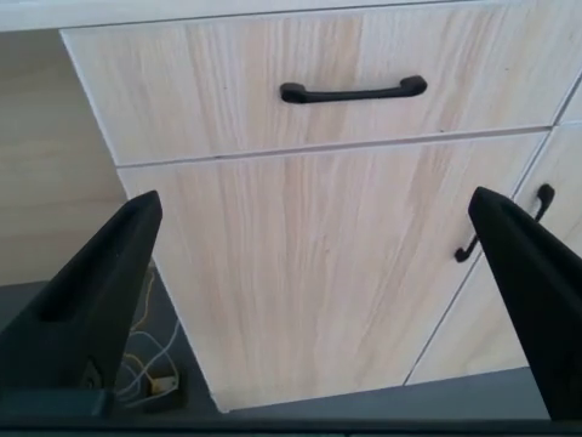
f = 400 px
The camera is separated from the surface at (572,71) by 39.2 cm.
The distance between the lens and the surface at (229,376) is 79.6 cm.
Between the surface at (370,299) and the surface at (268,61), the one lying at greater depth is the surface at (370,299).
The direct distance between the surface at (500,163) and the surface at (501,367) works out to 71.0 cm.
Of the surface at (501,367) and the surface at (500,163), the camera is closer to the surface at (500,163).
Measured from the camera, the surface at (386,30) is 34.3 cm away.
